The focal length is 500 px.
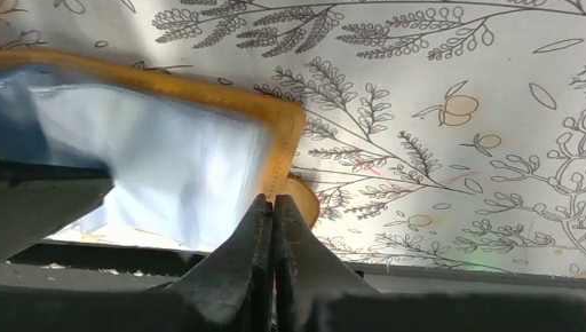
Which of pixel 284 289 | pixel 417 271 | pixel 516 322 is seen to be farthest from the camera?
pixel 417 271

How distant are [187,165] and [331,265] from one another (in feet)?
0.302

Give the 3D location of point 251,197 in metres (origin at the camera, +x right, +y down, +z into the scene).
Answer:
(-0.015, 0.011, 0.182)

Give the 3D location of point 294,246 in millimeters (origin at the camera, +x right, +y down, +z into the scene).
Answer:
(0, 17, 104)

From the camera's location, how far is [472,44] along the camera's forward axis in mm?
125

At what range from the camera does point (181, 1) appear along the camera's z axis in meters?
0.121

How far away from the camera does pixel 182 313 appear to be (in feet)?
0.111

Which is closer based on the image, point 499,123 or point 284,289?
point 284,289

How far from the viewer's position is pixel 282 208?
13.4 centimetres

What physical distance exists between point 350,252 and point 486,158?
89 millimetres

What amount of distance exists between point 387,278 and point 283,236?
0.159m

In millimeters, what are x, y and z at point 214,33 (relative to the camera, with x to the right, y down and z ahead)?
(-21, -35, 129)

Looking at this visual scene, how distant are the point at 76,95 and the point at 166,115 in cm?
2.7

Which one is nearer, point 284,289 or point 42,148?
point 284,289

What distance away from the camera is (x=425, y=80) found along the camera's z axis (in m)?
0.137

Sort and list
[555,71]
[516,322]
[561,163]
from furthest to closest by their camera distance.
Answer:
[561,163]
[555,71]
[516,322]

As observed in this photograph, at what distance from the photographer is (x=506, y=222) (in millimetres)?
197

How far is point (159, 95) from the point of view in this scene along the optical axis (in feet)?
0.486

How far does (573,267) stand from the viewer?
22.5 centimetres

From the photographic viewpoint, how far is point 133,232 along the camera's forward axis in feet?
0.786

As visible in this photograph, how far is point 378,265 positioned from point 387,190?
6.8 cm

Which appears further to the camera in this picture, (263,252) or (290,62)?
(290,62)
